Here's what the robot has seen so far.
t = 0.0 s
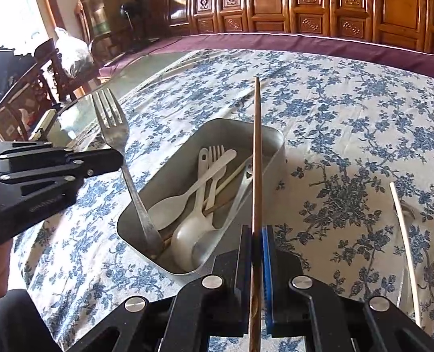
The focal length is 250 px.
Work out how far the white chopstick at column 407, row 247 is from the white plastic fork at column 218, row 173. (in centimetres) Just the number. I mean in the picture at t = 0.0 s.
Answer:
24.6
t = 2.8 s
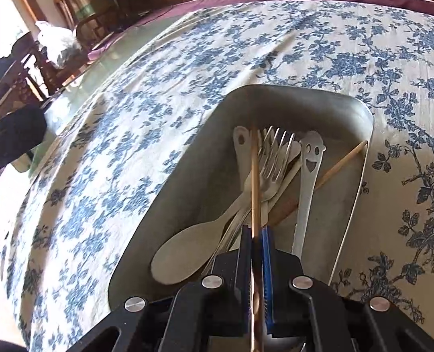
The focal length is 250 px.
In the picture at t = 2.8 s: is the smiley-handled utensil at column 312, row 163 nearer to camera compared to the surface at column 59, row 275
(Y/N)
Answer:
Y.
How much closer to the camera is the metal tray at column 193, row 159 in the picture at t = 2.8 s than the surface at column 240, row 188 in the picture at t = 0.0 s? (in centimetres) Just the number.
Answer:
11.6
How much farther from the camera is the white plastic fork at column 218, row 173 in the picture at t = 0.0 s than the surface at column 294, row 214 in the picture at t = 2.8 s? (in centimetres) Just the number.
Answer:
15.3
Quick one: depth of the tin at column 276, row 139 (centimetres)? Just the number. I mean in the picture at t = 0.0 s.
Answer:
29.8
